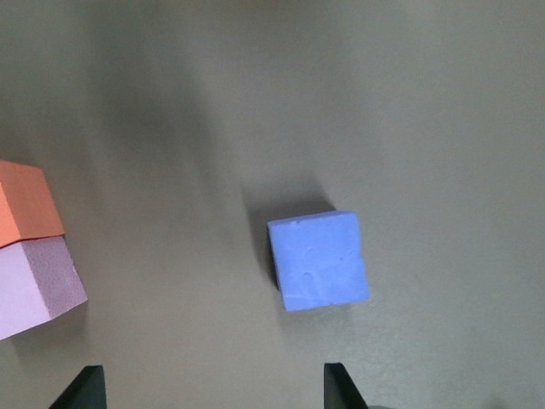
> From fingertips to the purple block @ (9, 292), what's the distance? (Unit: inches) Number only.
7.1
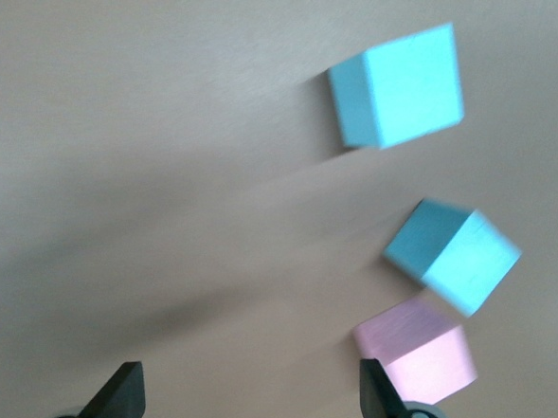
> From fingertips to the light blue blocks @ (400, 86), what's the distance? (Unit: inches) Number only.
7.1
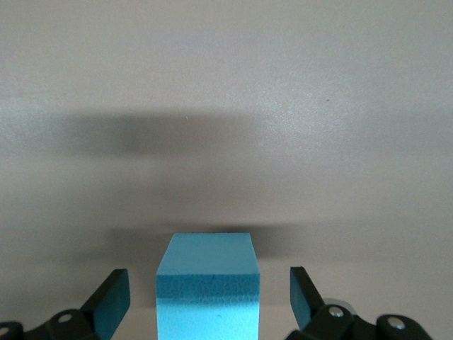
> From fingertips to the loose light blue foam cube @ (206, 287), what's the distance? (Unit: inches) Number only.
0.4
